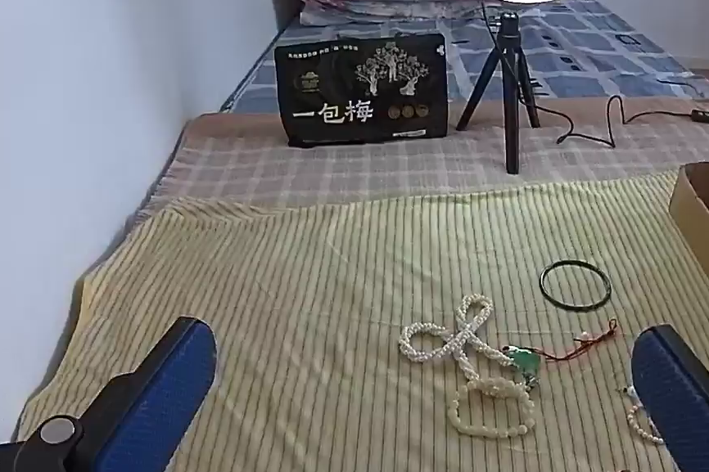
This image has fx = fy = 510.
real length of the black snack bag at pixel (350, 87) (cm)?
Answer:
About 23.3cm.
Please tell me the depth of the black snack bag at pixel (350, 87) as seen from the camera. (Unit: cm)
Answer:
Roughly 67.6cm.
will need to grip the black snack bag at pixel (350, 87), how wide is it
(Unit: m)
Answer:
0.144m, roughly.
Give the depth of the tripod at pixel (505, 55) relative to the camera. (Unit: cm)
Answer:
I'd say 63.0cm.
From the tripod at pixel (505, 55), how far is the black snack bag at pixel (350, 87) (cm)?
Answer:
21.2cm
